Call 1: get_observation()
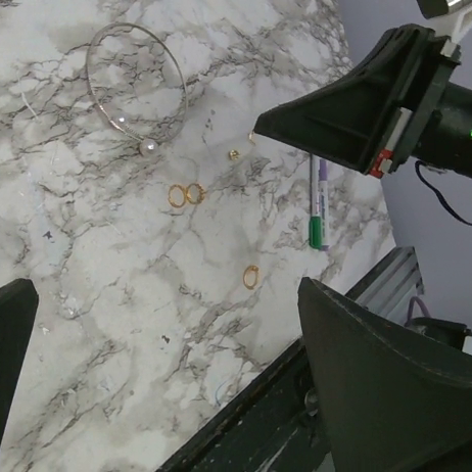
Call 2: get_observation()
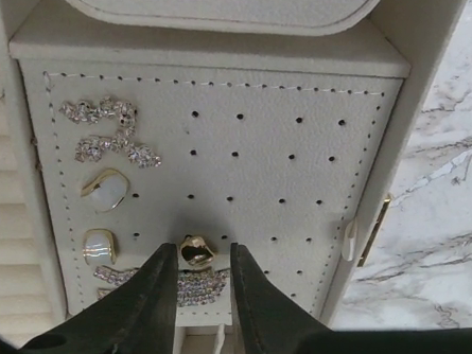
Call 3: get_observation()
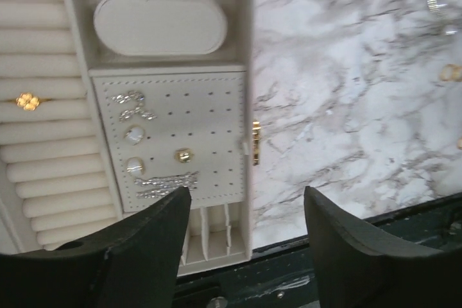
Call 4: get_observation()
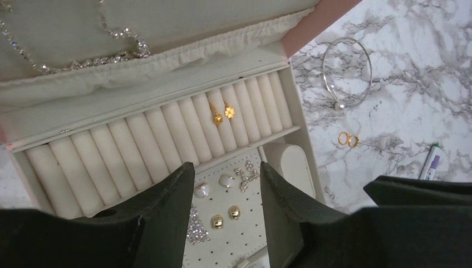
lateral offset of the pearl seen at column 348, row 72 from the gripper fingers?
183 mm to the right.
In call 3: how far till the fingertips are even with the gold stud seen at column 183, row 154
Approx. 51 mm.
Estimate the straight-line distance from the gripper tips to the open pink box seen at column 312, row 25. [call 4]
roughly 132 mm
